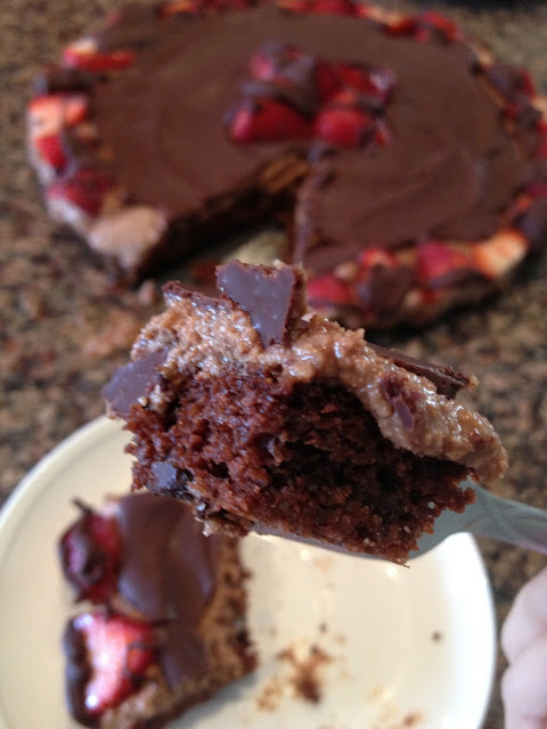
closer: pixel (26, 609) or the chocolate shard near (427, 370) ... The chocolate shard near (427, 370).
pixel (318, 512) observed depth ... 0.129 m.
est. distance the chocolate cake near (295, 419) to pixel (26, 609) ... 0.061 m.
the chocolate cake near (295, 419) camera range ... 0.124 m.
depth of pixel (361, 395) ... 0.122 m.
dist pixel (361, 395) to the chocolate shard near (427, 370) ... 0.010 m.
